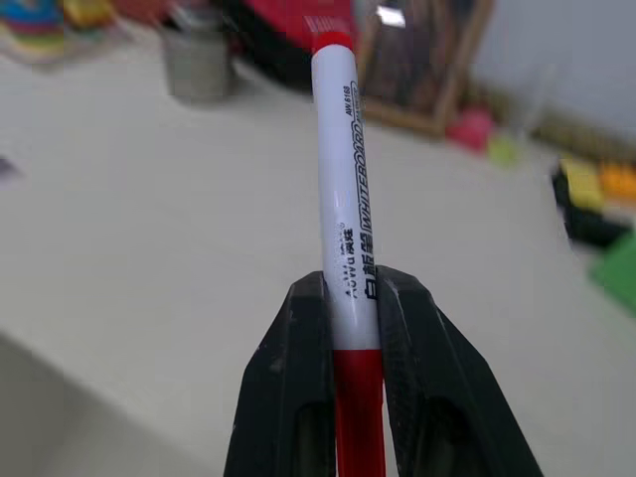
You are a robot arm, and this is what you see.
distance from point column 364, row 247 to point column 556, row 159 (cm) = 49.7
camera proximity point column 364, row 247 vs point column 376, row 67 = point column 364, row 247
point column 412, row 425 vs point column 556, row 159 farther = point column 556, row 159
range to point column 347, row 185 (cm) = 10.2
depth at point column 336, row 69 (cm) = 11.1
point column 496, row 119 z-depth (cm) = 47.5
